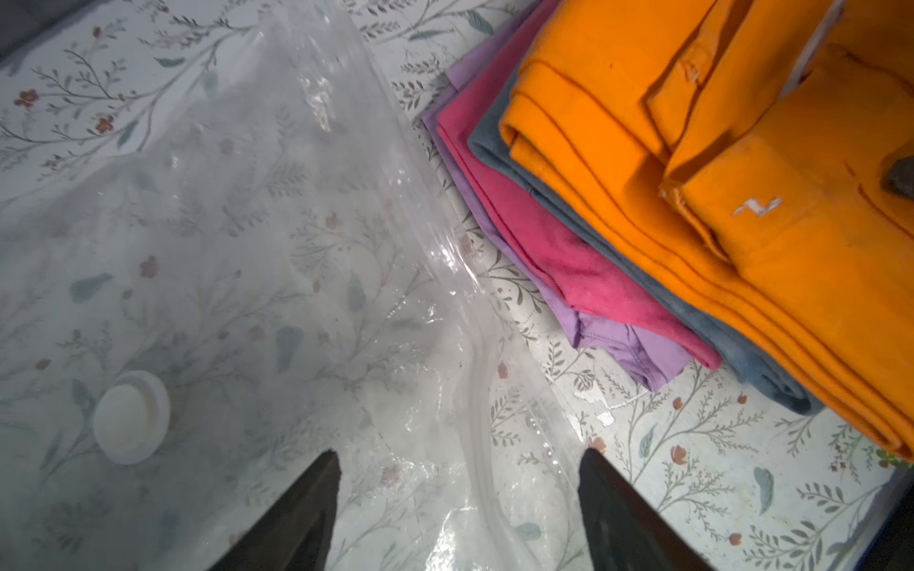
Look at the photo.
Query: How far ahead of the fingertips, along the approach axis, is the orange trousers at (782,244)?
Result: about 71 mm
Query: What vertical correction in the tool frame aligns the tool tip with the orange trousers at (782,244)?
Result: up 39 mm
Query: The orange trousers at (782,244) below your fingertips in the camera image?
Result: no
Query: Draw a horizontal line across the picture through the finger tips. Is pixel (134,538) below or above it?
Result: below
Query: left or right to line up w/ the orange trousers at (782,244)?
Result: right
